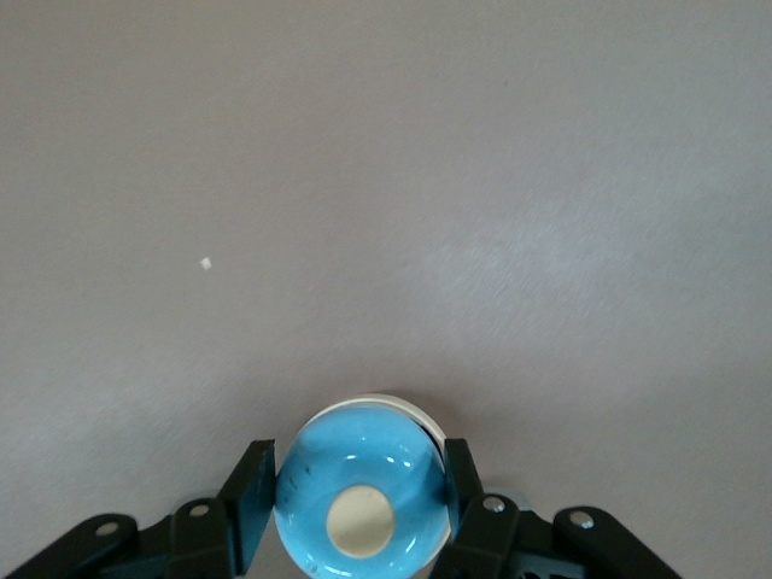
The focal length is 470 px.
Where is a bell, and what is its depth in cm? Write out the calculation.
Position in the image: (361, 501)
Endpoints: (278, 486), (444, 486)
Size in the image = 444 − 278 = 166 px
True size ≈ 5.0 cm
Distance = focal length × true size / size in the image = 470 × 5.0 / 166 = 14.2 cm
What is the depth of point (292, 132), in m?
0.193
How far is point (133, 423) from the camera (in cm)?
18.8
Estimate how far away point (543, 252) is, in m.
0.177
